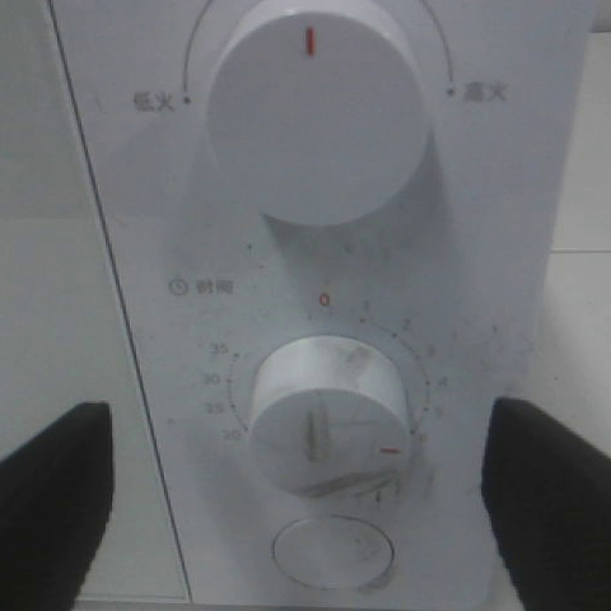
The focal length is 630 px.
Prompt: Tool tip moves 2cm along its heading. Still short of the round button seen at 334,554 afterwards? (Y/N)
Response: Y

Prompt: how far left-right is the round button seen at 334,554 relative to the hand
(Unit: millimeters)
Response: right by 11mm

